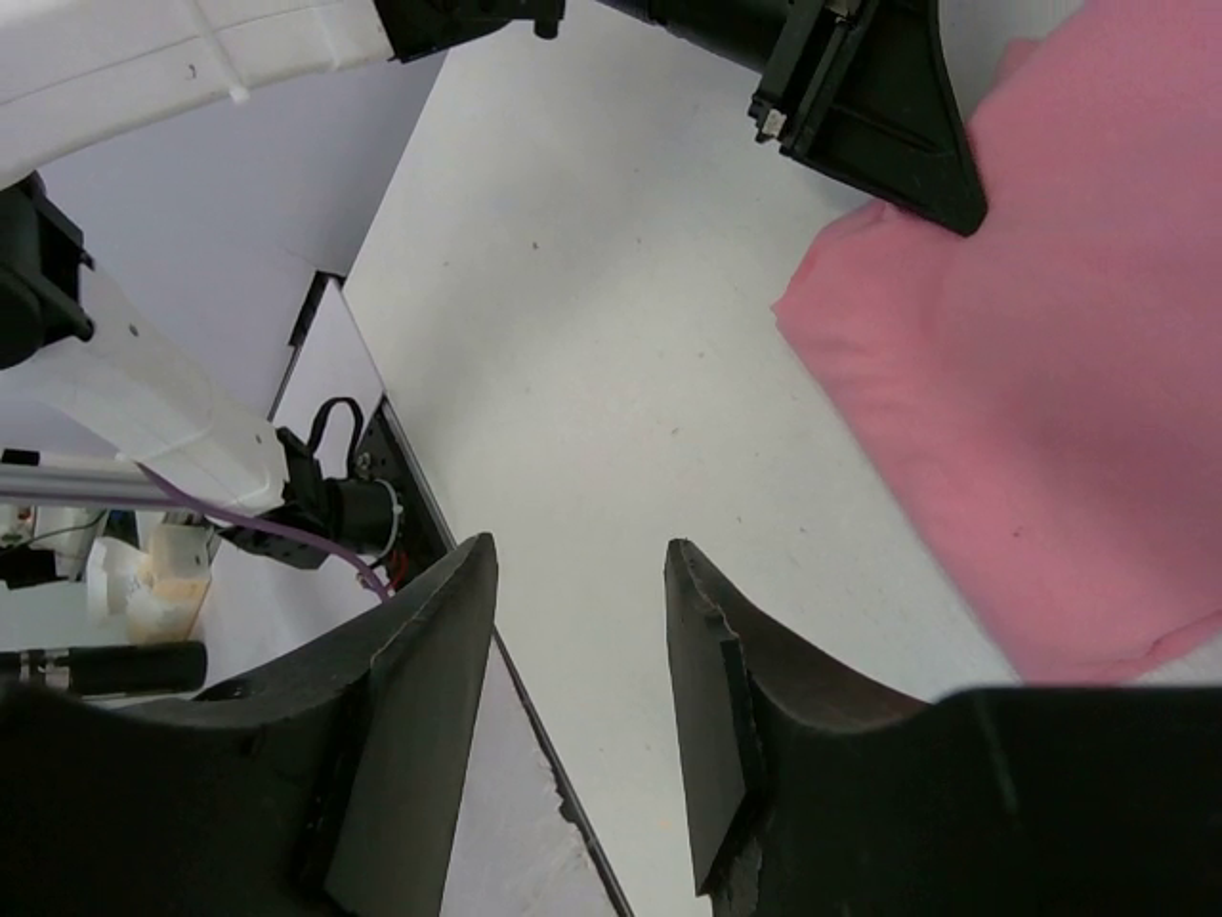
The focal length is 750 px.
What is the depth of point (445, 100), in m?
0.657
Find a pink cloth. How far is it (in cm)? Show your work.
Position in the image: (1024, 371)
Edges: (999, 86), (999, 642)
Apparent size = 642 - 86 = 556 px
Actual size ≈ 21.2 cm
Depth = focal length * actual size / apparent size = 750 * 21.2 / 556 = 28.6 cm
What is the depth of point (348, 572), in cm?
70.9
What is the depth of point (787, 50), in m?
0.268
